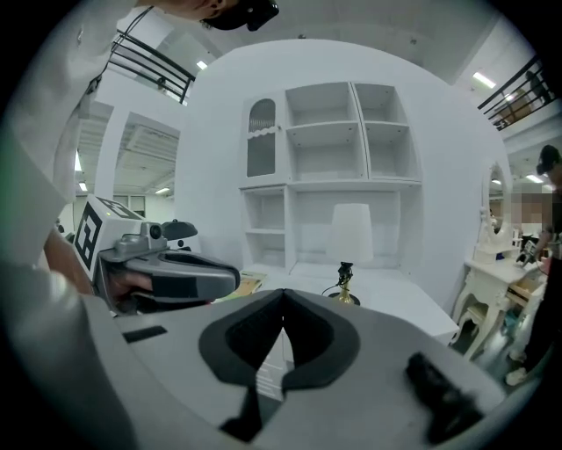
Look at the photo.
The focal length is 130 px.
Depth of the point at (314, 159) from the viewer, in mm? Close to 880 mm.
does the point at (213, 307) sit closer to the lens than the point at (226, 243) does yes
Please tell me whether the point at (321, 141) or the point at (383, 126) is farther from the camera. the point at (321, 141)
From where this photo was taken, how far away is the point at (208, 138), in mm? The point at (208, 138) sits about 1237 mm away.
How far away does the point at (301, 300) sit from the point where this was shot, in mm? I'd say 87 mm.
